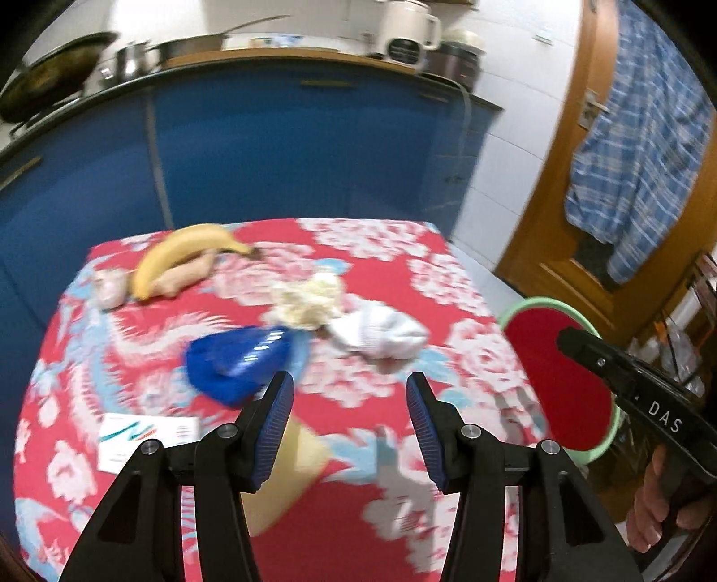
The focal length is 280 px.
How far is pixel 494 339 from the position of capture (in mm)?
272

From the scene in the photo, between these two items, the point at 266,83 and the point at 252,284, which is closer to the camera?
the point at 252,284

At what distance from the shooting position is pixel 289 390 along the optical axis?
0.115 m

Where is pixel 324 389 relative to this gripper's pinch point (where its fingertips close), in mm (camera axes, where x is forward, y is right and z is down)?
(84, -22, 32)

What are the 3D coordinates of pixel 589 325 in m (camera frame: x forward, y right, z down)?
(0.317, 0.374, 0.030)

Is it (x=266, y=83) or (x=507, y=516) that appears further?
(x=266, y=83)

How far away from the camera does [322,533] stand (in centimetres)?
13.7

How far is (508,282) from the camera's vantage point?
123.3 cm

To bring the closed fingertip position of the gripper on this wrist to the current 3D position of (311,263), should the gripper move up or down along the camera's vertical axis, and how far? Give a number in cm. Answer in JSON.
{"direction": "up", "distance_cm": 8.5}

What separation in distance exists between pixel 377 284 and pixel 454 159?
3.048ft

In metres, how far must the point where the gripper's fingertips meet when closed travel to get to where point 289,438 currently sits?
0.071

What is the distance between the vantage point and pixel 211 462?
60mm

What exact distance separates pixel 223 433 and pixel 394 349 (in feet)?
0.477

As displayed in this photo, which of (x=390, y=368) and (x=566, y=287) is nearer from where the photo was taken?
(x=390, y=368)

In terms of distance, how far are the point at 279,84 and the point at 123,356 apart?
0.516 meters

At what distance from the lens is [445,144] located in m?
0.840

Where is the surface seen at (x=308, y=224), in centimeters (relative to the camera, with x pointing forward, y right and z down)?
(37.6, -6.2, -11.6)

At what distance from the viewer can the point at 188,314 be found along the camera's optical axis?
0.246 m

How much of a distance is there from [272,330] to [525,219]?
4.039 feet

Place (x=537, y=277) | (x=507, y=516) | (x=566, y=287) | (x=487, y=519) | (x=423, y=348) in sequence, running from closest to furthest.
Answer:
(x=487, y=519), (x=507, y=516), (x=423, y=348), (x=566, y=287), (x=537, y=277)

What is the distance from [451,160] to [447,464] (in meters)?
1.125

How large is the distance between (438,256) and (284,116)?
1.356 ft

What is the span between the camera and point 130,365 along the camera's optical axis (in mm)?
195

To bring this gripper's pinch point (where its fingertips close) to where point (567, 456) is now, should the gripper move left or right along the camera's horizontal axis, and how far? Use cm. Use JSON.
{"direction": "right", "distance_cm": 6.6}

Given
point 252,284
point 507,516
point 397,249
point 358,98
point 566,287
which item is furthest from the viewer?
point 566,287

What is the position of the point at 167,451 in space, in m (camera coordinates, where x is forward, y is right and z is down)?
(0.066, -0.060, 0.047)

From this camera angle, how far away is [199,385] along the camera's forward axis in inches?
7.32
